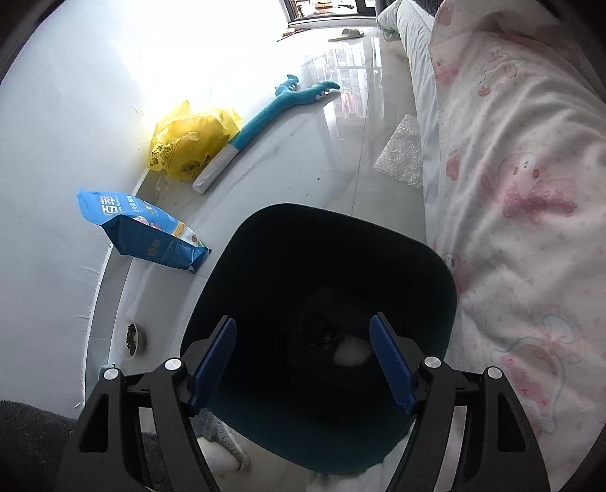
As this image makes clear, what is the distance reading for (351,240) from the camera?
8.64 inches

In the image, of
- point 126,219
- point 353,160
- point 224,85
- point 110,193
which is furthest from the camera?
point 224,85

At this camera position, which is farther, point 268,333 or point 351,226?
point 268,333

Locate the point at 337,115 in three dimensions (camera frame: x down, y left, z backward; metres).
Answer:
(-0.455, -0.117, -0.658)

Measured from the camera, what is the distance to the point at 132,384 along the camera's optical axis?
0.207ft

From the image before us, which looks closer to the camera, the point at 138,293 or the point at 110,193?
the point at 110,193

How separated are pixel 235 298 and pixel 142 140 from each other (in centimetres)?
74.9

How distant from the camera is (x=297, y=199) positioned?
57.2 centimetres

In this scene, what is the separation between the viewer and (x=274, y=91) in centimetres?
80.8

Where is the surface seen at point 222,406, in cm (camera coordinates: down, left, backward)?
(14.7, 7.7, -18.1)

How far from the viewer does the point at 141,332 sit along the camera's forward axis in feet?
1.73

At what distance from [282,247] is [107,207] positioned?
40.8 cm

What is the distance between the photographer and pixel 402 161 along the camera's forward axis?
536mm

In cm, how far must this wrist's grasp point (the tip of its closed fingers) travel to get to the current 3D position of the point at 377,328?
4.2

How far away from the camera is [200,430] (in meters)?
0.38

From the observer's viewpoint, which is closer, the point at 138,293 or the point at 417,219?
the point at 417,219

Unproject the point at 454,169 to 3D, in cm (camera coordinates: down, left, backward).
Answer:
(-7.5, -13.5, -16.3)

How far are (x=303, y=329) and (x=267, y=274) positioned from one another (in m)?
0.19

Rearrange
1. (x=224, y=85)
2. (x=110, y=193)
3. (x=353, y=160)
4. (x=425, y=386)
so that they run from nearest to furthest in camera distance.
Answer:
(x=425, y=386) < (x=110, y=193) < (x=353, y=160) < (x=224, y=85)

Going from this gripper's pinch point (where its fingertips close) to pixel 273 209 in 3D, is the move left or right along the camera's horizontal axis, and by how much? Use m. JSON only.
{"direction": "left", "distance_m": 0.029}

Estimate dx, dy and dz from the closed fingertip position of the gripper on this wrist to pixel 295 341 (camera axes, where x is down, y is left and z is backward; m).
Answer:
(0.133, 0.014, -0.302)

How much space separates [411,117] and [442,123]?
1.778 feet

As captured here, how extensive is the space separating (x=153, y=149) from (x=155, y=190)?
17.3 cm

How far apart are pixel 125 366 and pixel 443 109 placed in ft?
3.11

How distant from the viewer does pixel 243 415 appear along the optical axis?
18.2 cm

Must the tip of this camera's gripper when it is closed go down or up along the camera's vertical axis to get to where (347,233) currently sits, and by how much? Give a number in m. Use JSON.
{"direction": "up", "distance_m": 0.056}

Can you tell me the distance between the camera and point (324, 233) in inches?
9.09
